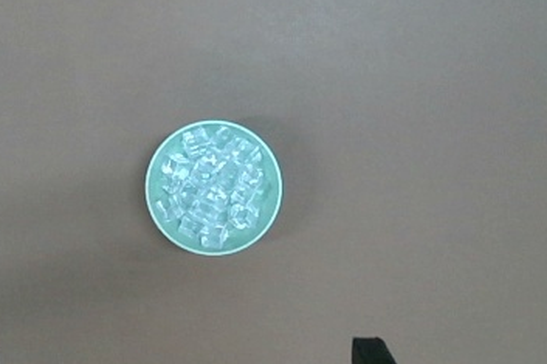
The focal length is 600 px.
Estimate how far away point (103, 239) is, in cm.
64.7
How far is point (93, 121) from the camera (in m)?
0.636
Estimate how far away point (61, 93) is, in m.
0.635
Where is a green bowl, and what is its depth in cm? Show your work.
Position in the image: (248, 237)
Opposite edges: (146, 187), (281, 187)
Apparent span = 281 - 146 = 135 px
Actual span ~ 13.3 cm
Depth = focal length * actual span / apparent span = 600 * 13.3 / 135 = 59.1 cm
